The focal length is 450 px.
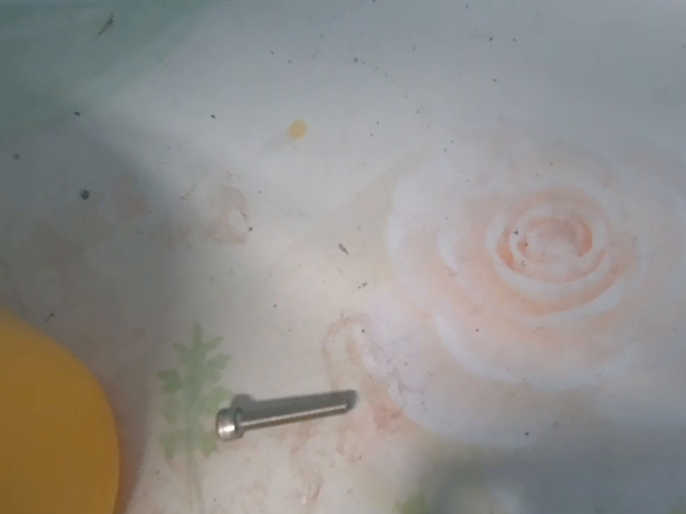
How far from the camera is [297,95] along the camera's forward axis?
162mm

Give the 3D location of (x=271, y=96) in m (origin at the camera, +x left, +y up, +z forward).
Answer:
(0.023, 0.050, 0.164)

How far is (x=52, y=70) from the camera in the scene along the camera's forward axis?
0.187 meters

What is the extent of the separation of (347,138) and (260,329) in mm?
64

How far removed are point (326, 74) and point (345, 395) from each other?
10.2 cm

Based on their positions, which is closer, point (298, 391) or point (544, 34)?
point (298, 391)

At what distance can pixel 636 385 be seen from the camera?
0.362 feet

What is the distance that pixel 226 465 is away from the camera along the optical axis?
5.03 inches

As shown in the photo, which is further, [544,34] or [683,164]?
[544,34]

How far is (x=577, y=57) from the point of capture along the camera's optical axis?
0.476ft

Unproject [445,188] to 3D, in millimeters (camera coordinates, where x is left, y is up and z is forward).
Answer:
(-33, 20, 140)

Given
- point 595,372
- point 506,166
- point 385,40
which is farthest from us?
point 385,40

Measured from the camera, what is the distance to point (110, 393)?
0.143 meters

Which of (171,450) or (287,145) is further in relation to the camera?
(287,145)

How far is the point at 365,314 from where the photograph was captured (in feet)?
0.436

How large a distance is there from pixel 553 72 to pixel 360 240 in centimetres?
8.2

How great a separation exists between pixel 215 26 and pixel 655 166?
157 mm

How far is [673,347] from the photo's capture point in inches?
4.38

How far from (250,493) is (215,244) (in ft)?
0.235

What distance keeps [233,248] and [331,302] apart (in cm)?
3.7

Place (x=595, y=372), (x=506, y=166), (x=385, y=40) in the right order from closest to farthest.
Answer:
(x=595, y=372), (x=506, y=166), (x=385, y=40)

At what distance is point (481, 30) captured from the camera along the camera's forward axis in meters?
0.156

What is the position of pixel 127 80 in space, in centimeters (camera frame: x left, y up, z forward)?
(7.5, 5.7, 17.9)
